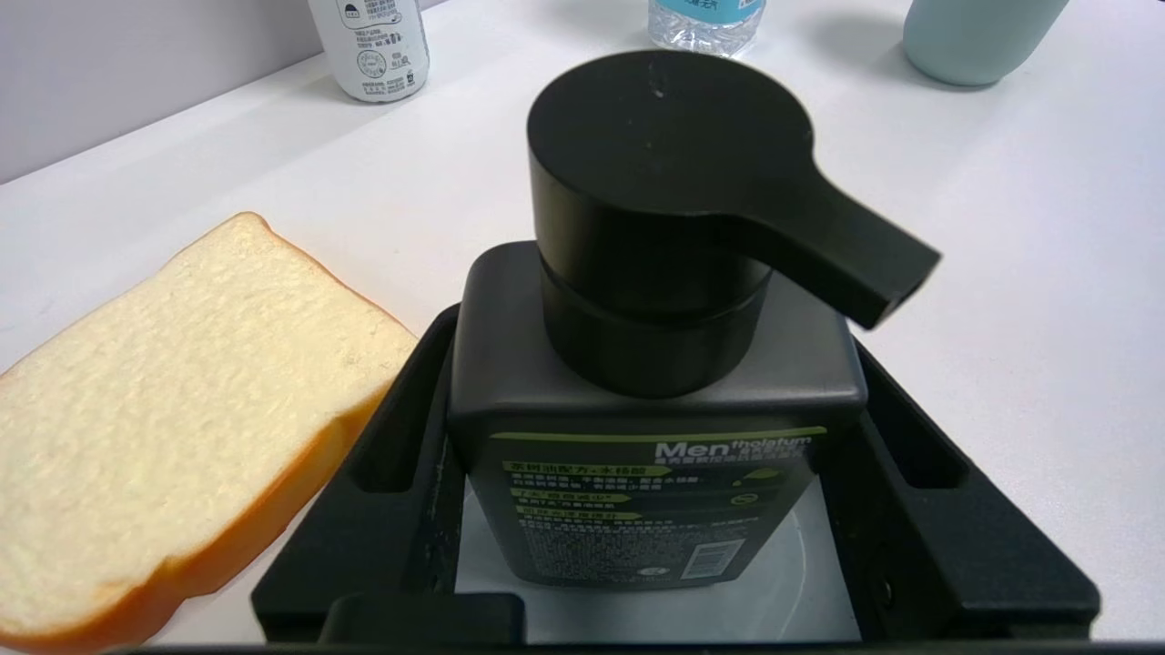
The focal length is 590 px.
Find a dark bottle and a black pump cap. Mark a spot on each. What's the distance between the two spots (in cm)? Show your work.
Dark bottle: at (657, 397), depth: about 8.7 cm
Black pump cap: at (685, 198), depth: about 6.3 cm
Difference across the image: about 2.4 cm
Depth difference = 8.7 - 6.3 = 2.4 cm
Total distance = sqrt(difference across the image^2 + depth difference^2) = sqrt(2.4^2 + 2.4^2) = 3.4 cm
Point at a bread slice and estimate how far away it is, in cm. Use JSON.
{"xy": [187, 408], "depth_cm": 17.9}
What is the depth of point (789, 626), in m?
0.158
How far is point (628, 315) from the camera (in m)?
0.074
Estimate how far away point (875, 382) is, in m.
0.104
